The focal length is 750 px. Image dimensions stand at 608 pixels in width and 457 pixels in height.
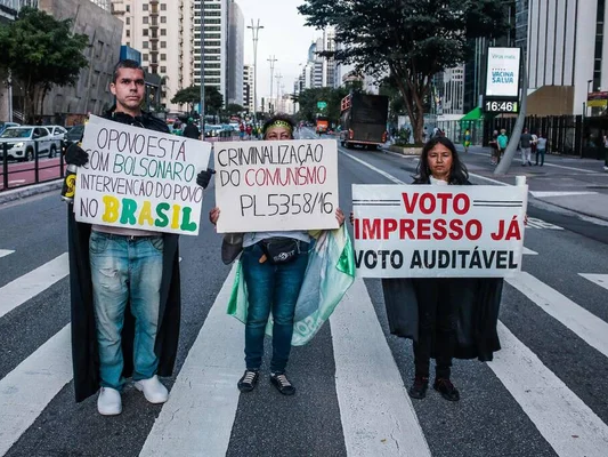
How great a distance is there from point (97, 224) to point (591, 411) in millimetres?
3282

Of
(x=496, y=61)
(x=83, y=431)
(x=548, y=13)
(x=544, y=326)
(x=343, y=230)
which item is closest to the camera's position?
(x=83, y=431)

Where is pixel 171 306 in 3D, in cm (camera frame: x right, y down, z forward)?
(-84, 50, 477)

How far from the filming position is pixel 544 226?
14.4 m

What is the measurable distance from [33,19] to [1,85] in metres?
13.0

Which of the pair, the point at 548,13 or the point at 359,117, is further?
the point at 548,13

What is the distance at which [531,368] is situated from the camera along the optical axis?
5.69m

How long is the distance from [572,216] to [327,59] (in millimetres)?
37847

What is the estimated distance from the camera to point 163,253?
182 inches

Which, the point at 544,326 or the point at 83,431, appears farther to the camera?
the point at 544,326

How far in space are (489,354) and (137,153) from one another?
2.62 m

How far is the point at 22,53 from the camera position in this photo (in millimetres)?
43077

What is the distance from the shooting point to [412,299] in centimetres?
494

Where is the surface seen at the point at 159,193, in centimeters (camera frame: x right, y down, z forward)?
(-90, -22, 466)

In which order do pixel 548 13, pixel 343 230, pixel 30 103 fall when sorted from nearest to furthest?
pixel 343 230 < pixel 30 103 < pixel 548 13

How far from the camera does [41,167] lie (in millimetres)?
24128

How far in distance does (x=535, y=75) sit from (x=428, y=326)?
72919mm

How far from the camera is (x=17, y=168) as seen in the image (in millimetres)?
23325

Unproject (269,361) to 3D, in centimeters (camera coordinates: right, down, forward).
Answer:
(-26, 101, 572)

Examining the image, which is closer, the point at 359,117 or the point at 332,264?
the point at 332,264

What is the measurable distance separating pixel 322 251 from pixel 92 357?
5.28 feet

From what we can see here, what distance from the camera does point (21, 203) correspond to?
16375 mm

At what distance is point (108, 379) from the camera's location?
15.0 ft
